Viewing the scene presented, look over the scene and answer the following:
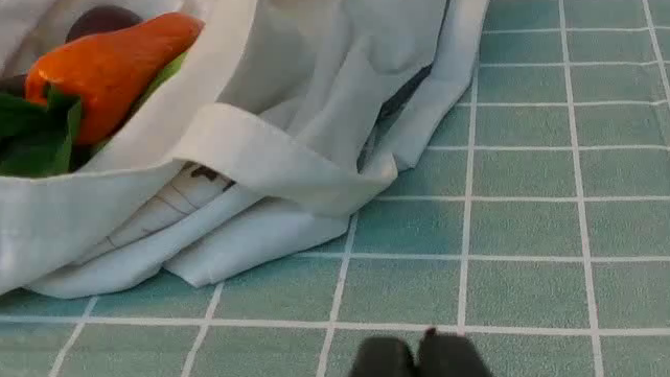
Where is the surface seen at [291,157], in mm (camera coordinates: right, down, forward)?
(-16, -12, 350)

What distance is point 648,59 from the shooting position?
0.50 meters

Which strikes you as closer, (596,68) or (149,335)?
(149,335)

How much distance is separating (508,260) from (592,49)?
178mm

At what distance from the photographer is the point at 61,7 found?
18.18 inches

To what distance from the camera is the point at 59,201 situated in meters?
0.34

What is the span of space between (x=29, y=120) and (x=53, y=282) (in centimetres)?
6.9

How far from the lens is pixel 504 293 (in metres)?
0.37

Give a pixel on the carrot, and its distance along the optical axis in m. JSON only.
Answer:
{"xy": [114, 66], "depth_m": 0.417}

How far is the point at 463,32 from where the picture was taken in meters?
0.47

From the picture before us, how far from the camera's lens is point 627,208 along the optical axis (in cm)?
40.2

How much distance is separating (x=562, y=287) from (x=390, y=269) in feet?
0.22

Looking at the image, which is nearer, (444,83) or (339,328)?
(339,328)

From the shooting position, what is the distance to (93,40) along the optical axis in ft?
1.40

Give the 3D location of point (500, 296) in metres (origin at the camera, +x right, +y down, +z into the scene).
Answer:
(0.064, 0.042, 0.366)

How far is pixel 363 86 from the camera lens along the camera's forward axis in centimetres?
42.1

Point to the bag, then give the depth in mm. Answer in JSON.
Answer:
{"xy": [323, 40], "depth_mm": 430}

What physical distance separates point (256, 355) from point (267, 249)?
0.153ft
